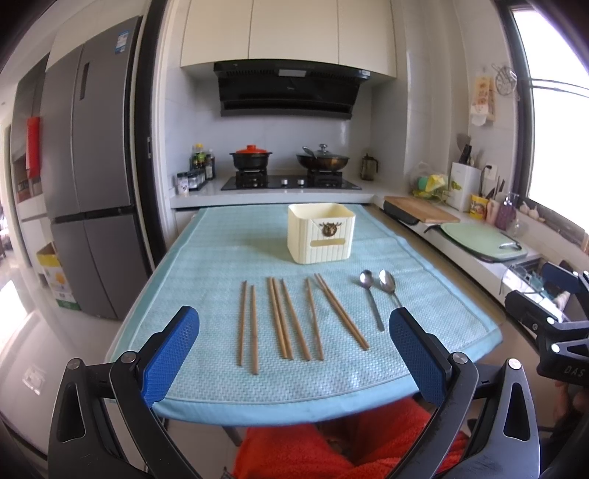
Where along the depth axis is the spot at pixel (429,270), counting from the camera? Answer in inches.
around 22.2in
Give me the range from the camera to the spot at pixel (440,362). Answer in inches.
around 2.5in
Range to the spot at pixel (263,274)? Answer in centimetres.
around 54.6cm
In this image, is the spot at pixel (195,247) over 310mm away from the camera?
yep
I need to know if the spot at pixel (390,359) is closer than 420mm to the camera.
yep
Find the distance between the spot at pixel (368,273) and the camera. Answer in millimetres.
around 511mm
